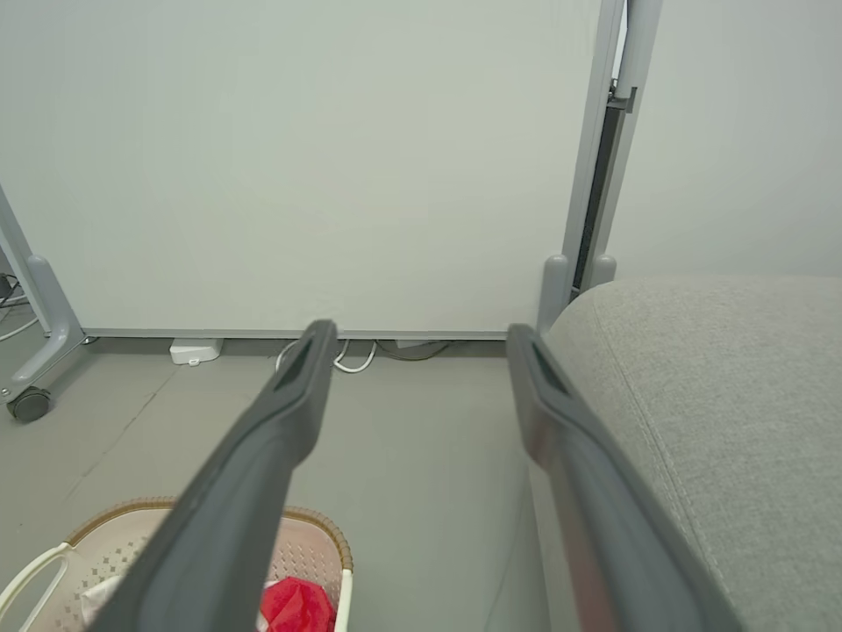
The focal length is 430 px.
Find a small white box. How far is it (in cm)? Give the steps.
Position in the image: (192, 349)
Opposite edges: (170, 351), (219, 352)
Apparent span = √((219 − 170)² + (352 − 351)²) = 49 px
Actual span ≈ 9.6 cm
Distance from the camera = focal length × actual span ÷ apparent span = 430 × 9.6 ÷ 49 = 84.2 cm
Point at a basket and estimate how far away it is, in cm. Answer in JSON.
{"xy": [98, 551], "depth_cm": 41.8}
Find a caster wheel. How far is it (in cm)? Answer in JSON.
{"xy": [28, 406], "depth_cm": 72.3}
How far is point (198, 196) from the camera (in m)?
0.69
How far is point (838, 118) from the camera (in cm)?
58.0
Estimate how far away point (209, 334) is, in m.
0.84
